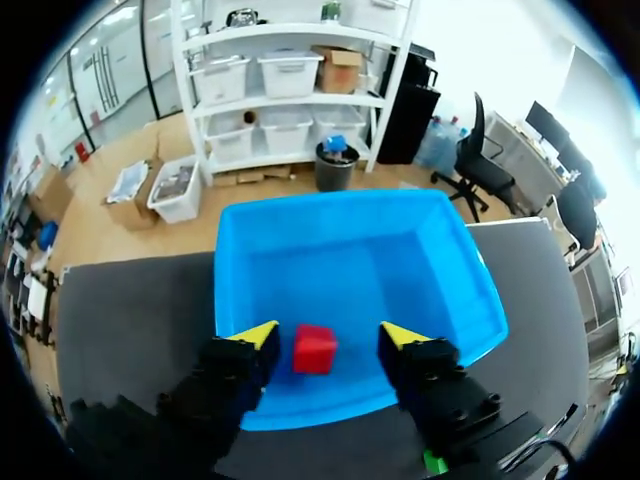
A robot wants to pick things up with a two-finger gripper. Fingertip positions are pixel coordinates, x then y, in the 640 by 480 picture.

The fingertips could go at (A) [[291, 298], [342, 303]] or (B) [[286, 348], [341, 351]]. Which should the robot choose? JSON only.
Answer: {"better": "B", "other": "misses"}

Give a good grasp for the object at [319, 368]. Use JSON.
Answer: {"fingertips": [[282, 348], [345, 351]]}

